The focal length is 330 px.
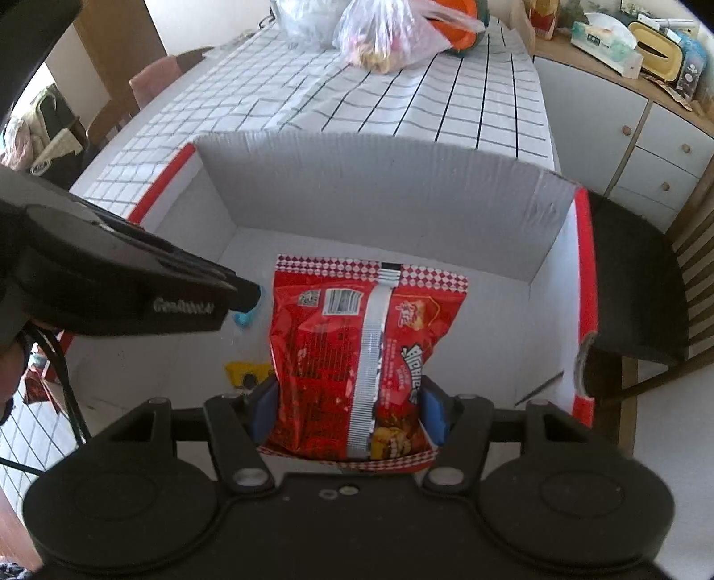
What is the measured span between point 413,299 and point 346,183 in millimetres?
118

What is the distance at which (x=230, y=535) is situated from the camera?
0.041 meters

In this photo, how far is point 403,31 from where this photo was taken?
0.357 meters

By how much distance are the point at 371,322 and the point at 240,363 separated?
0.126 m

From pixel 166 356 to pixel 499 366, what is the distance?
0.259m

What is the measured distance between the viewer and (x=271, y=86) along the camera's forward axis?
0.460m

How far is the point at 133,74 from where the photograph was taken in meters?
1.537

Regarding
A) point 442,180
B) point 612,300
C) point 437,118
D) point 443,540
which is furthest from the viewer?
point 612,300

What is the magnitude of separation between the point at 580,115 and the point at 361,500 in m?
0.802

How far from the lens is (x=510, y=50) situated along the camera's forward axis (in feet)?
1.487

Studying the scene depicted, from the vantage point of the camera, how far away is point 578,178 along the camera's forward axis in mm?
651

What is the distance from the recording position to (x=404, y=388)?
12.1cm

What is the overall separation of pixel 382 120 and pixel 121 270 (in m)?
0.384

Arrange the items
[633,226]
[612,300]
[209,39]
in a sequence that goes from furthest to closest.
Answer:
[209,39], [633,226], [612,300]

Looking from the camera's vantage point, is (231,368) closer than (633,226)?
Yes

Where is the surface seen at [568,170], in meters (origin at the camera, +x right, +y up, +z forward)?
(0.538, 0.331, 0.647)

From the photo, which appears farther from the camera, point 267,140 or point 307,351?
point 267,140

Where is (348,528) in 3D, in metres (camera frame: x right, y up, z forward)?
(-0.001, -0.036, 0.044)

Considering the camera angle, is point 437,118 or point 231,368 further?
point 437,118

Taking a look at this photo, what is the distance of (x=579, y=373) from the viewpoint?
0.113 metres

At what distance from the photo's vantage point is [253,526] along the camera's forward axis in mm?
43

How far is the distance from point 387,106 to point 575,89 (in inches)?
18.01

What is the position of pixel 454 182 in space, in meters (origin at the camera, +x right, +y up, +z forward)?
(0.062, 0.074, 0.186)
